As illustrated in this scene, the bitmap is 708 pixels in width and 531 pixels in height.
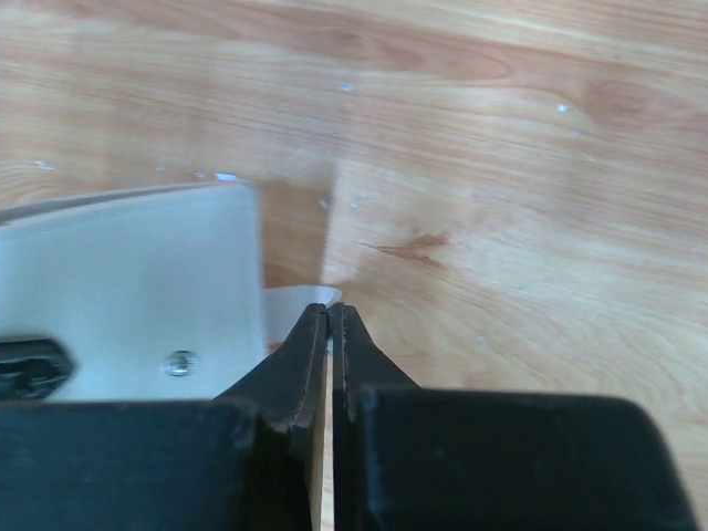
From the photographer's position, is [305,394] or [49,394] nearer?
[305,394]

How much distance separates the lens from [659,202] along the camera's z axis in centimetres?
15.2

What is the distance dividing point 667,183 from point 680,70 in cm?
3.3

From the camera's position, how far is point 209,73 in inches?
6.54

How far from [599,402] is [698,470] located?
0.176 metres

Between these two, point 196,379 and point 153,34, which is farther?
point 153,34

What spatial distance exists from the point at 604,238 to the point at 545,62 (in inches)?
2.31

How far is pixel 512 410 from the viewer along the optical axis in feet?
0.112

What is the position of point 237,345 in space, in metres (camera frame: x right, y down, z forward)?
(-0.036, 0.025, 0.145)

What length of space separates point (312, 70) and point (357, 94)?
0.018m

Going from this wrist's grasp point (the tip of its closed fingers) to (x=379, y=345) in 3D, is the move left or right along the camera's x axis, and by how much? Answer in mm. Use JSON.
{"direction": "right", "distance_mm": 24}

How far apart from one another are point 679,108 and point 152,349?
17.1cm

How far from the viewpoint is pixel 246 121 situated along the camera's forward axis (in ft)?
0.550

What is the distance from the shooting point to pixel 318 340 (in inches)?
4.38

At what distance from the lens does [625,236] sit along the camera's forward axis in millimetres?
156

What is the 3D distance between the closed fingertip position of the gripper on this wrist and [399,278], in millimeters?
39

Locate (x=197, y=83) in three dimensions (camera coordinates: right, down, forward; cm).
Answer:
(-5.7, -6.6, 16.8)

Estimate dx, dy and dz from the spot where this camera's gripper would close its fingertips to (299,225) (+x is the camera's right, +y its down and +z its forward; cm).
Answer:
(-0.6, -3.2, 2.3)

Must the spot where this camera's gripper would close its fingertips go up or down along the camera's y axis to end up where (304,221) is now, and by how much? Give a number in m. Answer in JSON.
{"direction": "up", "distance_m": 0.033}

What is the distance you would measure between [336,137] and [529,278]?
8.1 centimetres

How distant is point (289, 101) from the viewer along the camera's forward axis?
0.538ft

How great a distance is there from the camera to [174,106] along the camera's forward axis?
0.560ft

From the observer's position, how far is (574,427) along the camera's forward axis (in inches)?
1.32

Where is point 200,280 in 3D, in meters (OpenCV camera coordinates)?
(-0.043, 0.004, 0.132)

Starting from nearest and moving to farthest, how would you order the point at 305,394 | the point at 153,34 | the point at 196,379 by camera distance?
the point at 305,394
the point at 196,379
the point at 153,34

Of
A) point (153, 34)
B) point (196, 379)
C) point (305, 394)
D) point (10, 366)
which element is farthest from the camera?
point (153, 34)

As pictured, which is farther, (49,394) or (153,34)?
(153,34)
